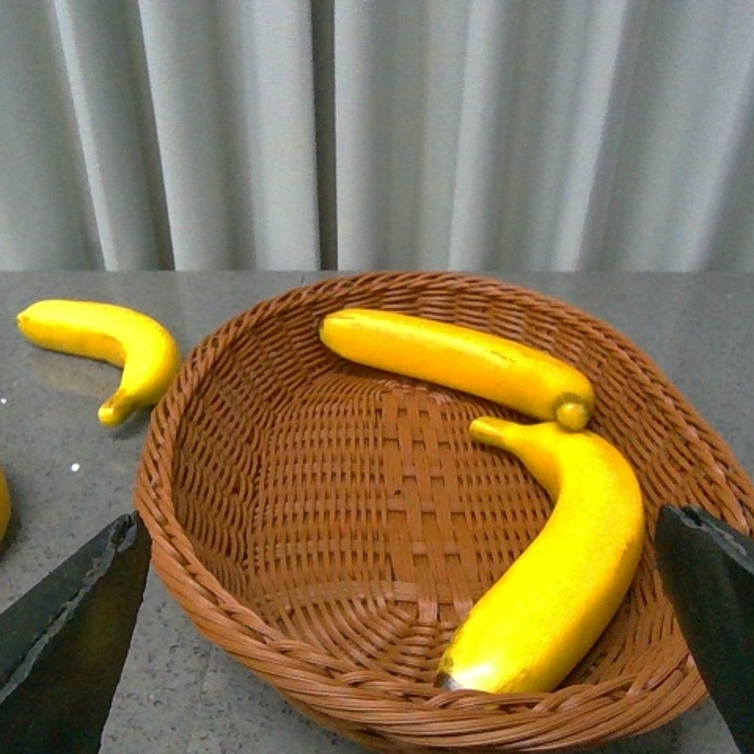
- Would nudging the camera leftward bring the long banana at (494, 368) closer to the middle of the view?
= no
- Using a camera frame where z increases straight out from the lens, is the z value of the curved banana at (525, 635) smaller than that of the shorter banana at (120, 336)?
= yes
- To find the curved banana at (525, 635) in a copy of this photo flipped top-to-bottom, should you look on the right or left?
= right
- If someone said the curved banana at (525, 635) is nearer the camera than the long banana at (494, 368), would they be wrong or right?
= right
- A person stands in front of the camera, facing it. Which of their hands, right or left, is nearer to the shorter banana at (120, 336)?
= right
- To keep a tool well away from the long banana at (494, 368), on which side of the shorter banana at (120, 336) should it wait, left or right in the image?
= left
